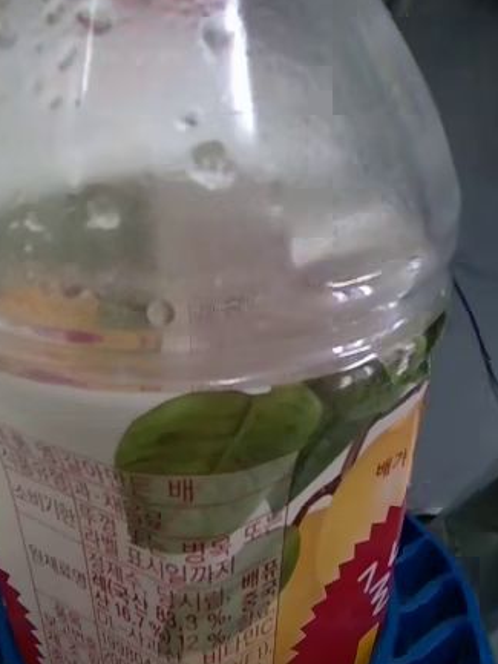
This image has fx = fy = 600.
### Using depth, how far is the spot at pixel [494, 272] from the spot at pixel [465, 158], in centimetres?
Roughly 77.1 centimetres in a straight line.

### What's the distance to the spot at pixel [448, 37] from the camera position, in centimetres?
Depth: 372.9 centimetres.

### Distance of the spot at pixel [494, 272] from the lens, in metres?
About 2.271 metres.

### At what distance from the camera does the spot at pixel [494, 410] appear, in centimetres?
The camera is 187.1 centimetres from the spot at pixel [494, 410].

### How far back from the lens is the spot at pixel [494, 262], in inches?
Roughly 91.1 inches.

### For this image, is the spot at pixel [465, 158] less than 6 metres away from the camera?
Yes

